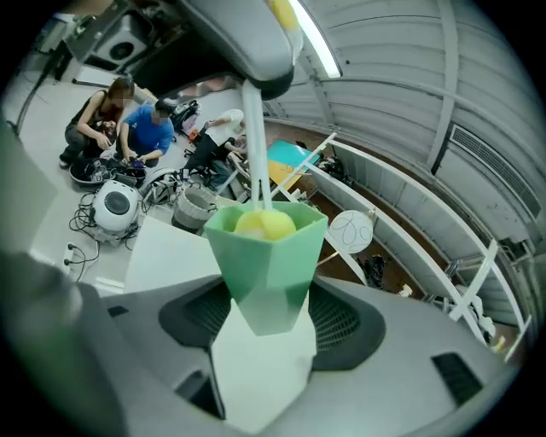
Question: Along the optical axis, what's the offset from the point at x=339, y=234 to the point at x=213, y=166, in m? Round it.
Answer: That's about 2.0m.

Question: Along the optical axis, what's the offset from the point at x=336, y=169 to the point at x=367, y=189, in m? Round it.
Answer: That's about 0.3m.

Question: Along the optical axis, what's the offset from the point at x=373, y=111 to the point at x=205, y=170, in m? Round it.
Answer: That's about 1.2m.

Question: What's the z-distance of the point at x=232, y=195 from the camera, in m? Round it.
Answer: It's 3.2m away.

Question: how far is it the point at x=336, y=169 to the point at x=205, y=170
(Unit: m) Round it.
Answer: The distance is about 2.6m.

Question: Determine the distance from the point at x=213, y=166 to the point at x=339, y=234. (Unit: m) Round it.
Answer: That's roughly 2.6m.

